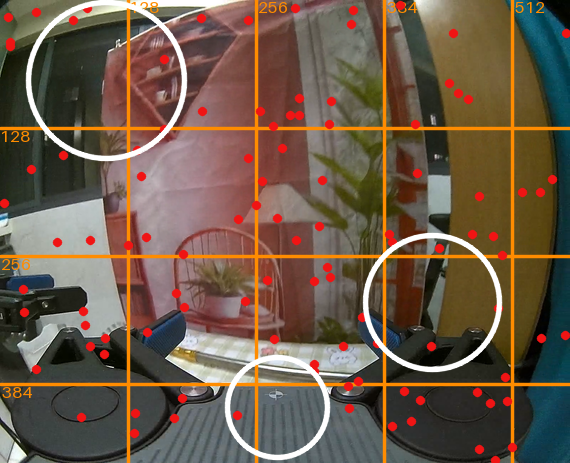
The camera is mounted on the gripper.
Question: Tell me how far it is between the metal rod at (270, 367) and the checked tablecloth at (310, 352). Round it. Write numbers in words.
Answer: fourteen centimetres

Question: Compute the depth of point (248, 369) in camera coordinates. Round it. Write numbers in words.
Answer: sixty-one centimetres

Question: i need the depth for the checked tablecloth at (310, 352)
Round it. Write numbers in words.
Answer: sixty-nine centimetres

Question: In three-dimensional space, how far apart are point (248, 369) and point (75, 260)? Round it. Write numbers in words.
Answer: one hundred thirty centimetres

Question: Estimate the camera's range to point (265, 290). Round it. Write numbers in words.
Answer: ninety-three centimetres

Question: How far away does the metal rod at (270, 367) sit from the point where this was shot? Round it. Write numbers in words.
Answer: sixty centimetres

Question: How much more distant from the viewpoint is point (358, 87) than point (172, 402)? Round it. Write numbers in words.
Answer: sixty-seven centimetres

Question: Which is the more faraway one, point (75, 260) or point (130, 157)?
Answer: point (75, 260)

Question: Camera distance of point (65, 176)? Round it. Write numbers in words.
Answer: one hundred thirty-three centimetres

